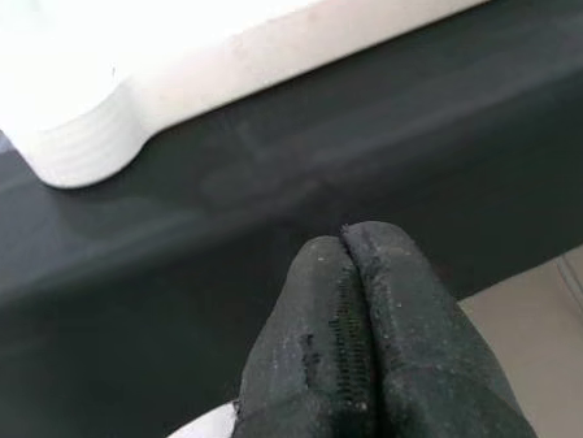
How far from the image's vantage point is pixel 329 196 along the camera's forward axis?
217 millimetres

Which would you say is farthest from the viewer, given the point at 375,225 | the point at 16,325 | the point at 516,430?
the point at 16,325

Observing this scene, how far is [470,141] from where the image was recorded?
0.733 feet

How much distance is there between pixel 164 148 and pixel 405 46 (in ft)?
0.44

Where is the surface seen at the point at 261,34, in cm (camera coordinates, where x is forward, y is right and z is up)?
(23.9, -1.3, 8.3)

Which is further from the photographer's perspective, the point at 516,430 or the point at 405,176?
the point at 405,176

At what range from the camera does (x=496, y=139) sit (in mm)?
225

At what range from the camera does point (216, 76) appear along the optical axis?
0.796 ft

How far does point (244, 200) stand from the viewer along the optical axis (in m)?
0.22

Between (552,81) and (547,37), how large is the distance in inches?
1.49

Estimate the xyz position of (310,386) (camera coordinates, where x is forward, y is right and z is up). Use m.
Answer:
(0.061, 0.002, -0.019)

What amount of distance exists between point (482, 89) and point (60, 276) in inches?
7.68

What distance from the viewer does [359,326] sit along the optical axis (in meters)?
0.07

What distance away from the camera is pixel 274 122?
0.25 m

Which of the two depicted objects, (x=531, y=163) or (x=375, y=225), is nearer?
(x=375, y=225)

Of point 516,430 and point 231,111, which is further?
point 231,111

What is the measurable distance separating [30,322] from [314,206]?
0.387 ft

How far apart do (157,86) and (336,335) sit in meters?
0.20

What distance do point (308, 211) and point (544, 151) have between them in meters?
0.11

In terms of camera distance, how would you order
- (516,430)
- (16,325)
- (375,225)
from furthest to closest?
(16,325) > (375,225) > (516,430)

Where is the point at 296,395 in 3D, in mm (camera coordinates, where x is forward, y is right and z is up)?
(61, 1, -20)

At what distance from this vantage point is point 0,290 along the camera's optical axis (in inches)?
8.15

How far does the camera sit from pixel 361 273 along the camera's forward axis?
0.08 meters
